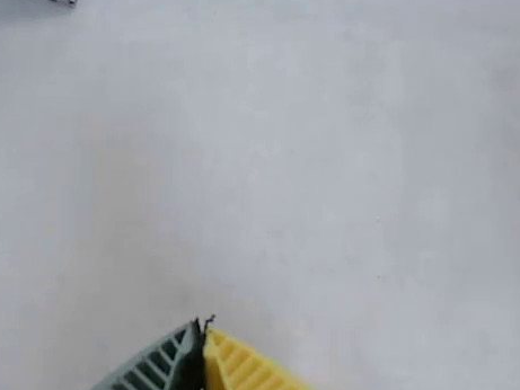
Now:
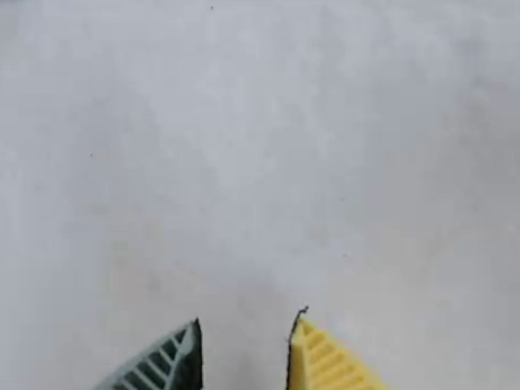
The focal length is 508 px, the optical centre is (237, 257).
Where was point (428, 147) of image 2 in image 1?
[462, 173]
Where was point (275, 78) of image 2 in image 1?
[311, 100]
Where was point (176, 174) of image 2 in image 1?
[209, 190]
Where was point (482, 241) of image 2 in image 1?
[516, 270]
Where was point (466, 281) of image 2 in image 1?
[499, 309]
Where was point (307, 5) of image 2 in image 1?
[345, 30]
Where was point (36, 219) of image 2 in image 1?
[70, 229]
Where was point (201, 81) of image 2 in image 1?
[237, 101]
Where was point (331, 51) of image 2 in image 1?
[367, 76]
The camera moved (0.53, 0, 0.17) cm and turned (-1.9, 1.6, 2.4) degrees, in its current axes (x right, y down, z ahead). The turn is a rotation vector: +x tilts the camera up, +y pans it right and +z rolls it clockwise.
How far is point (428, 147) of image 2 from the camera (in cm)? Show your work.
Match in image 1: (462, 173)
Lens distortion: small
Corrected for the turn = (462, 173) rotated by (1.9, -1.6, -2.4) degrees = (443, 148)
Shift in x = 443 - 428 = 15 px
Pixels from centre = 443 - 237 = 206 px
Depth = (focal length * move right - pixels from centre * move ahead) / shift = (508 * 0.53 - 206 * 0.17) / 15 = (269.24 - 35.02) / 15 = 234.22 / 15 = 15.6 cm
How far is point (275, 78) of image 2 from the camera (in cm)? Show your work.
Match in image 1: (311, 100)
Lens distortion: small
Corrected for the turn = (311, 100) rotated by (1.9, -1.6, -2.4) degrees = (290, 79)
Shift in x = 290 - 275 = 15 px
Pixels from centre = 290 - 237 = 53 px
Depth = (focal length * move right - pixels from centre * move ahead) / shift = (508 * 0.53 - 53 * 0.17) / 15 = (269.24 - 9.01) / 15 = 260.23 / 15 = 17.3 cm
